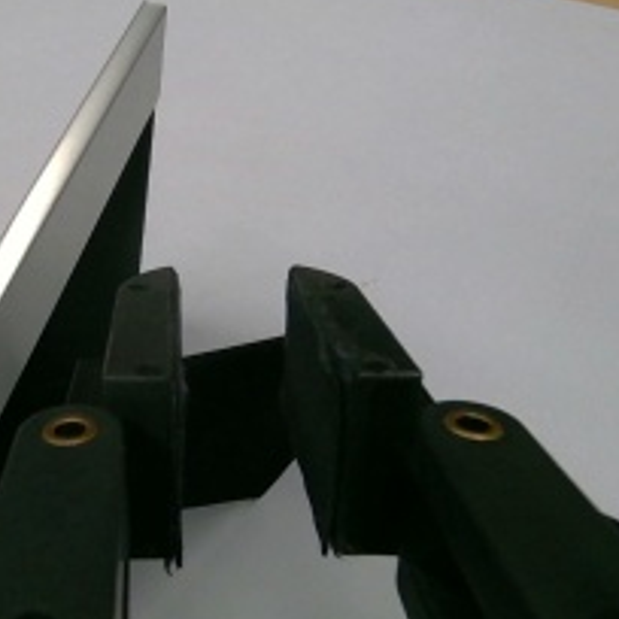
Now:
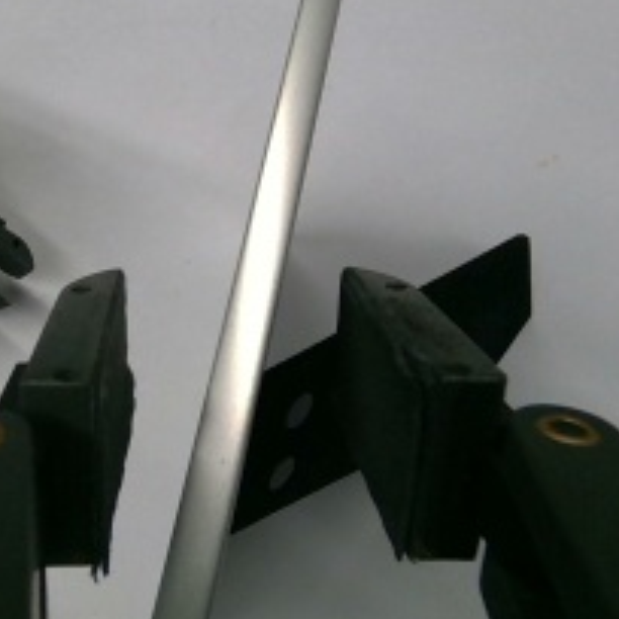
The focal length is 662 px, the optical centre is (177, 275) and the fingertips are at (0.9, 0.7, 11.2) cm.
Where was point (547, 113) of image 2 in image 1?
[374, 243]
